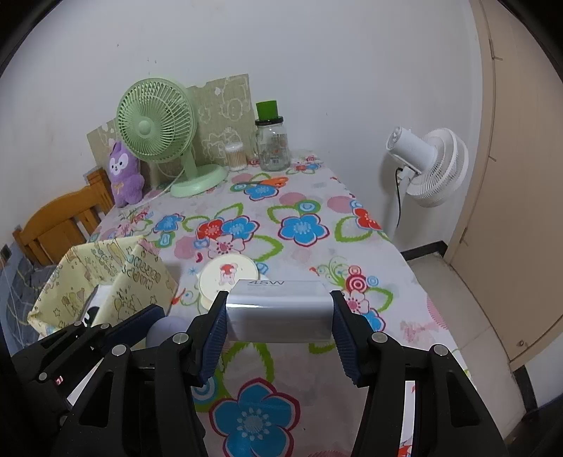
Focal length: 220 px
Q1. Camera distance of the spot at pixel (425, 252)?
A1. roughly 113 centimeters

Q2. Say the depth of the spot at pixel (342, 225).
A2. roughly 34 centimeters

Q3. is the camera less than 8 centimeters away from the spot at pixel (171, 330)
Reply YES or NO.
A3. NO

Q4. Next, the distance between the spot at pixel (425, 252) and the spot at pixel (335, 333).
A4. roughly 136 centimeters

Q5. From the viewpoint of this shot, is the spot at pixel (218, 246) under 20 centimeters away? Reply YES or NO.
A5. NO

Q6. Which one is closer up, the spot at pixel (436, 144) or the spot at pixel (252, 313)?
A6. the spot at pixel (252, 313)

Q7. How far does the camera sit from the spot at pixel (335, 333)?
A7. roughly 10 centimeters

